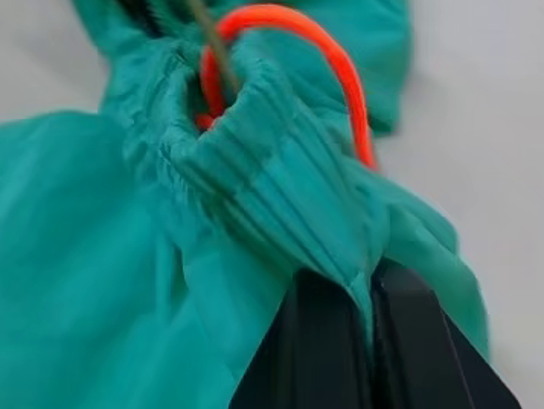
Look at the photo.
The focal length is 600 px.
Along the camera's viewing axis, the spot at <322, 183> is 0.086 metres out.
The estimated depth of the spot at <320, 359> from the camera is 0.067 metres.
The spot at <322, 183> lies at a distance from the spot at <404, 339> of about 0.026 metres.
The distance from the camera to the spot at <223, 171> is 0.087 metres.
